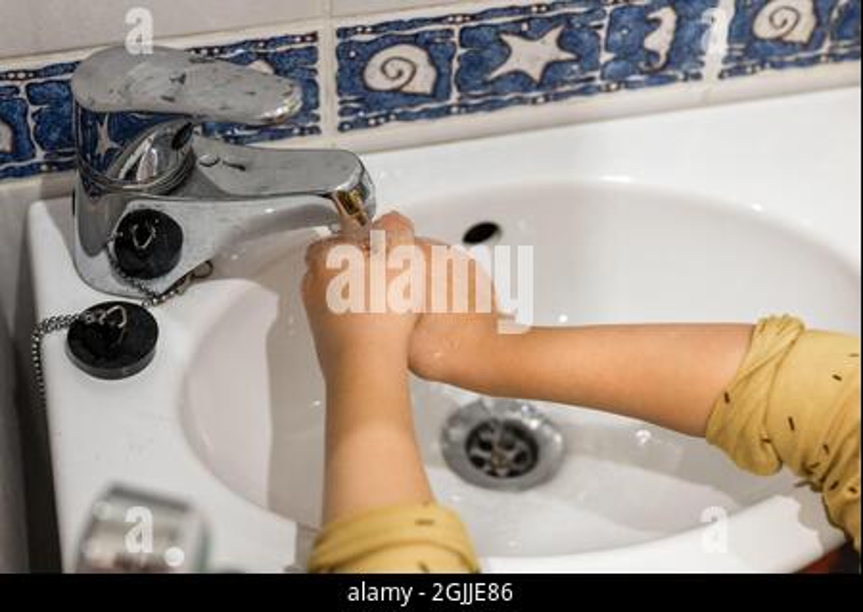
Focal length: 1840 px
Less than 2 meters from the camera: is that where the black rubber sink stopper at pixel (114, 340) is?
yes
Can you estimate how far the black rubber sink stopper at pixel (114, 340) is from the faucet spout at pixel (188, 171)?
0.086 meters
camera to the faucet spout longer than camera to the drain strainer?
no
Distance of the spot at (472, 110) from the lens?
0.982 meters
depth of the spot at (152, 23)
0.883 meters
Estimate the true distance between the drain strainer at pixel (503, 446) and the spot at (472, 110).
0.184 meters
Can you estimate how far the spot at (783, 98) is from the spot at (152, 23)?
0.360 meters
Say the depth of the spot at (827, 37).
1.013 meters
